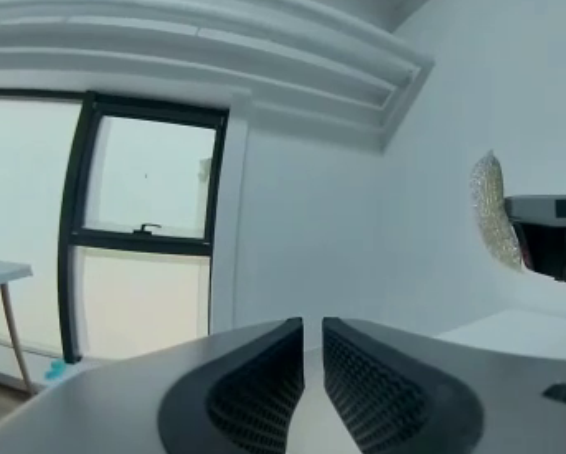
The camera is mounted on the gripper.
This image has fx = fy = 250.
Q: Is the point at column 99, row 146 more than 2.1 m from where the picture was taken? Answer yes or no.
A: No
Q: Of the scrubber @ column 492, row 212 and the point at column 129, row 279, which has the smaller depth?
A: The scrubber @ column 492, row 212
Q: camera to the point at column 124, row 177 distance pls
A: Roughly 1.4 m
